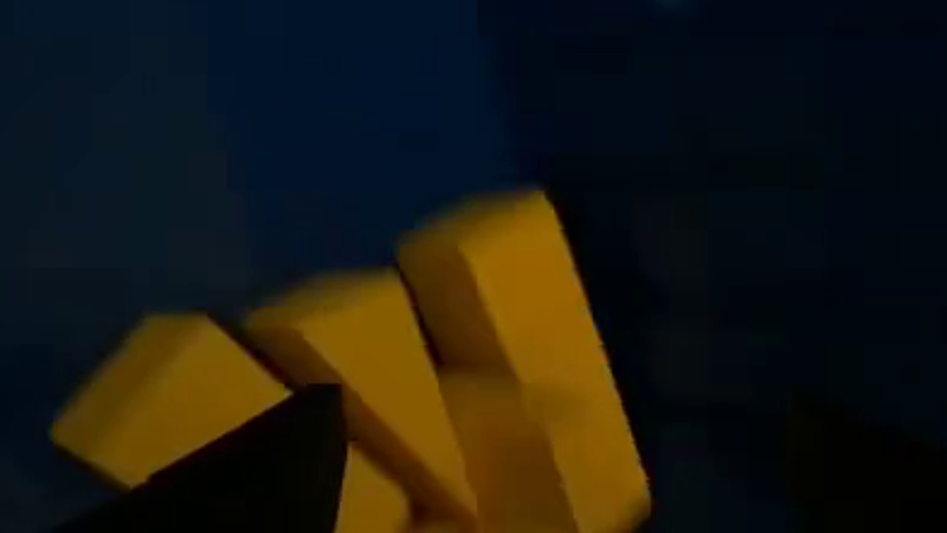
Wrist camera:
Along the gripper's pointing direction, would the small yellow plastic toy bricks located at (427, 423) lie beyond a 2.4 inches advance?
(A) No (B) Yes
(A)
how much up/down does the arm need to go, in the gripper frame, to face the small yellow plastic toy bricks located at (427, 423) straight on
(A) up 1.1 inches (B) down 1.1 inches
(B)
